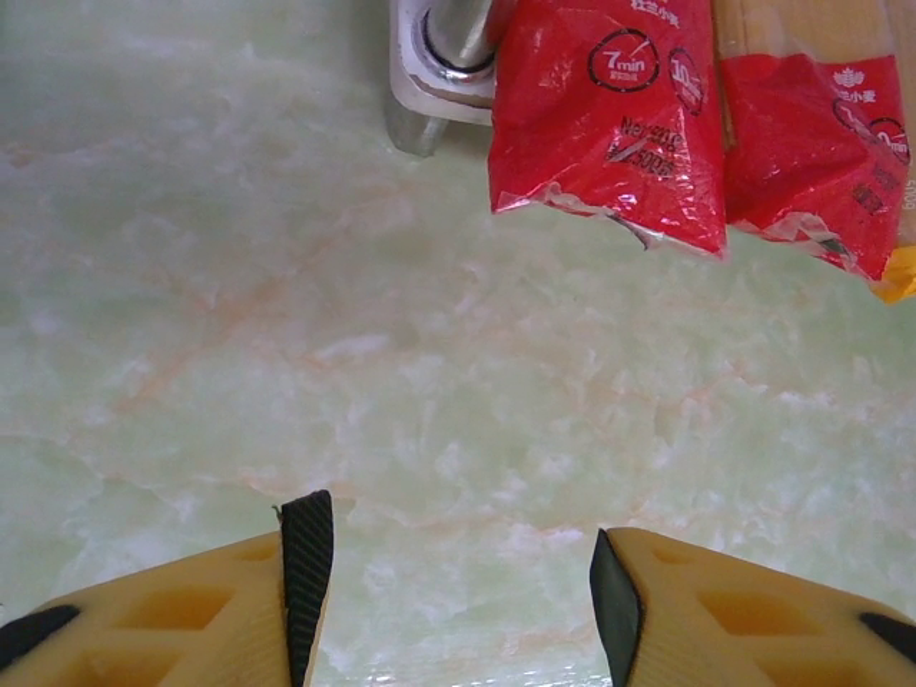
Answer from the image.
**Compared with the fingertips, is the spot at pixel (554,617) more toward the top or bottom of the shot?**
bottom

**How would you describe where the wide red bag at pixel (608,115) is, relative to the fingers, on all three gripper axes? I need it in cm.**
4.0 centimeters to the right, 5.1 centimeters up, 10.3 centimeters forward

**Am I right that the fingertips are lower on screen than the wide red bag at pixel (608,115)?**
yes

